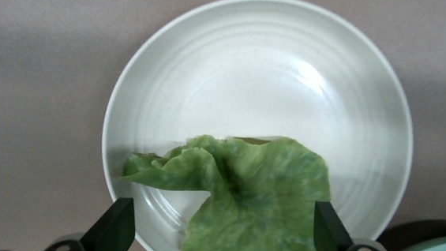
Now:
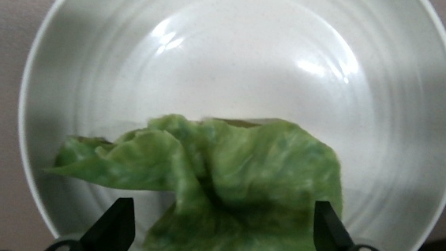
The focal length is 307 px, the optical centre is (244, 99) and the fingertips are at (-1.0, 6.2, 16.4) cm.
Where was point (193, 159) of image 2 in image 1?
[220, 166]
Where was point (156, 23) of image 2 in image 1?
[191, 70]
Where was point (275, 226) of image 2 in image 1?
[280, 214]
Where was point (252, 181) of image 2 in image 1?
[263, 181]
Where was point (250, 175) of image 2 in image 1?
[262, 177]
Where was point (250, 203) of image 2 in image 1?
[263, 197]
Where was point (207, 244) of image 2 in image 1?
[232, 228]
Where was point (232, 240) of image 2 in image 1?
[250, 225]
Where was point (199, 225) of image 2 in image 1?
[226, 214]
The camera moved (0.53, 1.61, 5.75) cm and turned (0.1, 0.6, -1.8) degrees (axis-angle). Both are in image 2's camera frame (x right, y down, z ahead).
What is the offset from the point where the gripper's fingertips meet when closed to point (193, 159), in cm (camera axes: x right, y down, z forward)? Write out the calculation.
In image 1: (220, 166)
Lens distortion: small
Corrected for the turn = (220, 166) rotated by (-0.1, -0.6, 1.8) degrees = (215, 166)
Shift in x = 215 - 193 = 22 px
Pixels from centre = 215 - 244 = -29 px
Depth = (focal length * move right - pixels from centre * move ahead) / shift = (307 * 0.53 - (-29) * 5.75) / 22 = (162.71 - (-166.75)) / 22 = 329.46 / 22 = 15.0 cm
Right of the camera = (x - centre x) * depth / focal length = (193 - 244) * 15.0 / 307 = -2.5 cm
Down from the camera = (y - centre y) * depth / focal length = (159 - 99) * 15.0 / 307 = 2.9 cm
From the fingertips = (right, down, depth) - fingertips = (-2.5, 2.9, 15.0) - (-1.0, 6.2, 16.4) = (-1.5, -3.3, -1.4) cm
If I closed now, would that point be between the fingertips? no
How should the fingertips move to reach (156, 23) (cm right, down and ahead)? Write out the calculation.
In image 1: (191, 70)
Lens distortion: small
Corrected for the turn = (191, 70) rotated by (-0.1, -0.6, 1.8) degrees = (189, 69)
Shift in y = 69 - 23 = 46 px
Pixels from centre = 69 - 99 = -30 px
Depth = (focal length * move down - pixels from centre * move ahead) / shift = (307 * 1.61 - (-30) * 5.75) / 46 = (494.27 - (-172.5)) / 46 = 666.77 / 46 = 14.5 cm
Right of the camera = (x - centre x) * depth / focal length = (156 - 244) * 14.5 / 307 = -4.2 cm
Down from the camera = (y - centre y) * depth / focal length = (23 - 99) * 14.5 / 307 = -3.6 cm
From the fingertips = (right, down, depth) - fingertips = (-4.2, -3.6, 14.5) - (-1.0, 6.2, 16.4) = (-3.2, -9.8, -1.9) cm
If I closed now, would that point be between the fingertips? no
